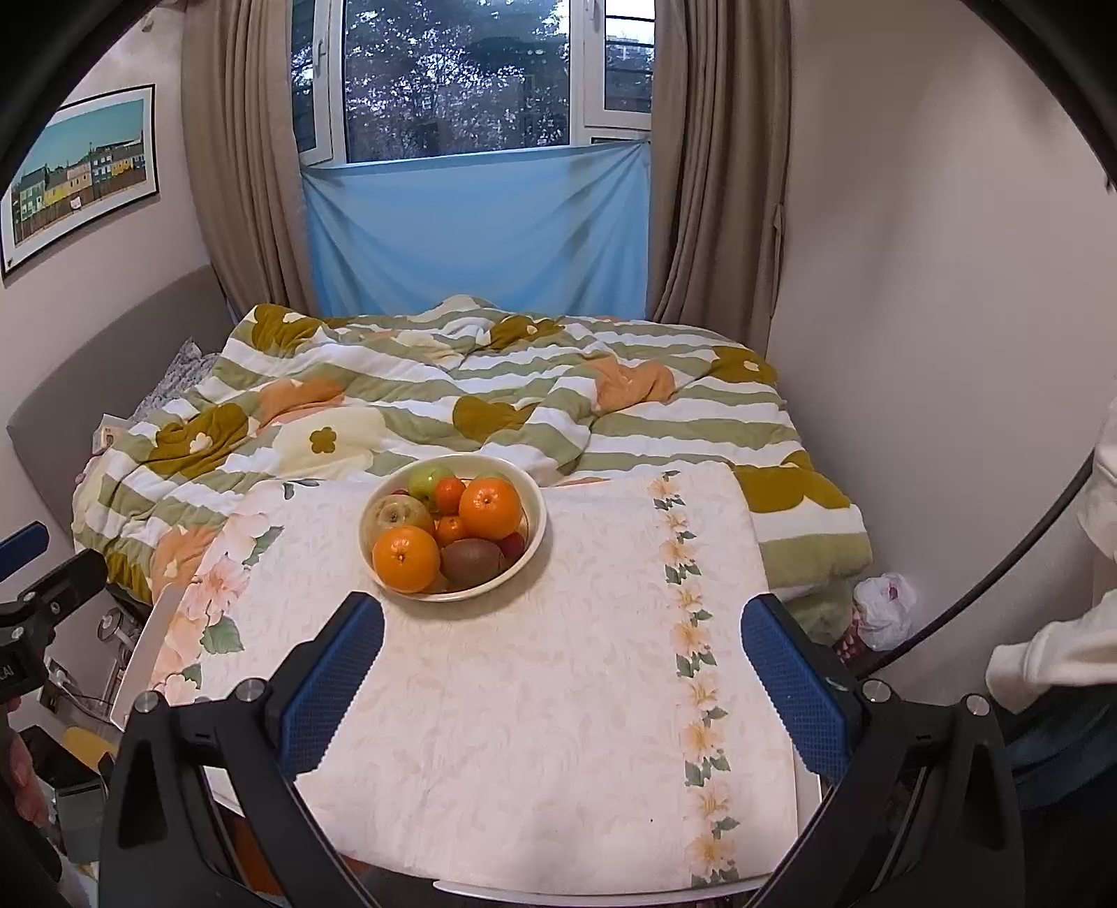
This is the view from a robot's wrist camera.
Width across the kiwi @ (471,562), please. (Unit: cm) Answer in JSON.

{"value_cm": 5.5}

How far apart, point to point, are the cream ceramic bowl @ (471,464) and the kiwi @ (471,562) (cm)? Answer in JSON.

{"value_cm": 16.2}

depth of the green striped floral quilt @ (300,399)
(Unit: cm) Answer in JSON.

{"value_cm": 92.5}

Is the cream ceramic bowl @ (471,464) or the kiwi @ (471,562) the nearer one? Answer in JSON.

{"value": "kiwi"}

